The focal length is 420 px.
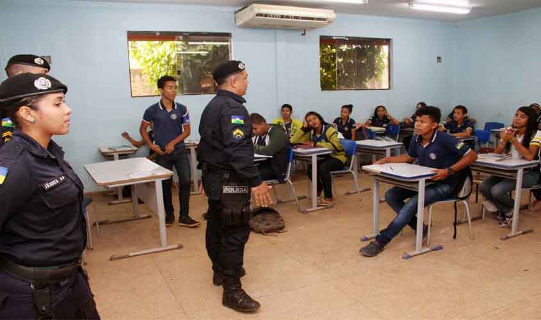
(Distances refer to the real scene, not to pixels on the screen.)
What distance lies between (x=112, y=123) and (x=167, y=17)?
5.89 feet

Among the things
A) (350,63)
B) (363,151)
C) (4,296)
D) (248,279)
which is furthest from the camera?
(350,63)

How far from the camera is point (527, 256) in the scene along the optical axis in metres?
3.37

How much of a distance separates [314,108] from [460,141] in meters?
4.26

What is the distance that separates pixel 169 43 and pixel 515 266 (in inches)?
213

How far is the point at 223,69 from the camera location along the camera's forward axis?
101 inches

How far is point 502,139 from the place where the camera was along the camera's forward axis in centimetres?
407

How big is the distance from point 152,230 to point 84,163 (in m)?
2.34

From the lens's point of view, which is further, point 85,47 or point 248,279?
point 85,47

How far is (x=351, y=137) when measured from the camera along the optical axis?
6.97 meters

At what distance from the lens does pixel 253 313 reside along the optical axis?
258 centimetres

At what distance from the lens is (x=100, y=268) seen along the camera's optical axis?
3.37m

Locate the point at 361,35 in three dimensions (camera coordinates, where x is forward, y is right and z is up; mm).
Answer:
(7816, 1709, 2341)

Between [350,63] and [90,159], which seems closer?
[90,159]

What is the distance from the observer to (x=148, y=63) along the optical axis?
6336 mm

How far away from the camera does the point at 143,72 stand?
6.32m

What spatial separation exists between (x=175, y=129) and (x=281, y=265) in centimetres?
196

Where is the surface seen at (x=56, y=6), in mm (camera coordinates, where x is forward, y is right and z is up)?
(5641, -2901, 2089)

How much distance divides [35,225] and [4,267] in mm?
161

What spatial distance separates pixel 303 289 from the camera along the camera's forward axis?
2896mm

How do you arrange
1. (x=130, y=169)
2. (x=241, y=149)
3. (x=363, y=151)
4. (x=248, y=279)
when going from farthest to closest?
(x=363, y=151) > (x=130, y=169) > (x=248, y=279) > (x=241, y=149)

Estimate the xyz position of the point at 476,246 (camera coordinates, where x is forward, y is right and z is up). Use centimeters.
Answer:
(362, 180, -75)
